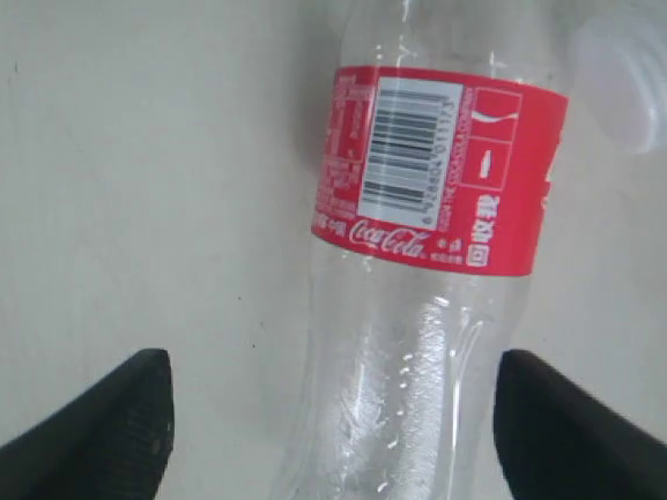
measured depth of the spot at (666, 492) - 6.9 cm.
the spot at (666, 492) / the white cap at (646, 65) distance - 11.5 cm.
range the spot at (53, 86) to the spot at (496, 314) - 17.3 cm.
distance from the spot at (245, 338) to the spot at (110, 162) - 7.9 cm.
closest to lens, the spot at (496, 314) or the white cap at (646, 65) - The white cap at (646, 65).
